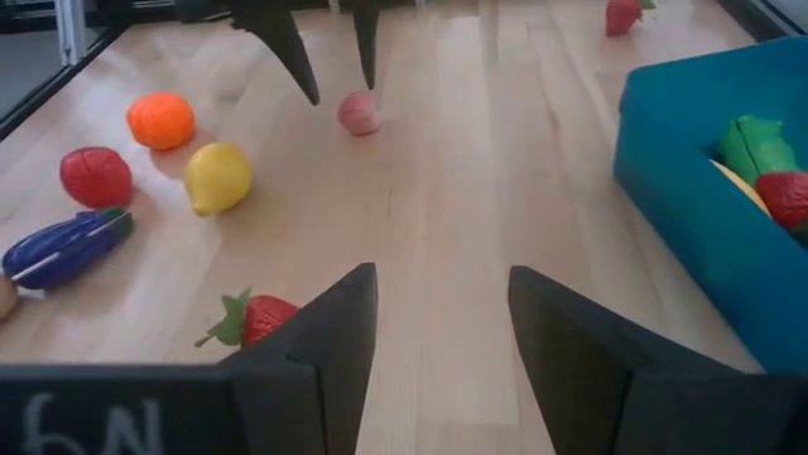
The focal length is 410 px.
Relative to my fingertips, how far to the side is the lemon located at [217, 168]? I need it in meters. 0.137 meters to the left
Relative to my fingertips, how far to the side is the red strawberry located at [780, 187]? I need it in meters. 0.182 meters to the right
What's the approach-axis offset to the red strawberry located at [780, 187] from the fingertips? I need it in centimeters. approx. 10.6 centimeters
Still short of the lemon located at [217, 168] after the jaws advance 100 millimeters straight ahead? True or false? true
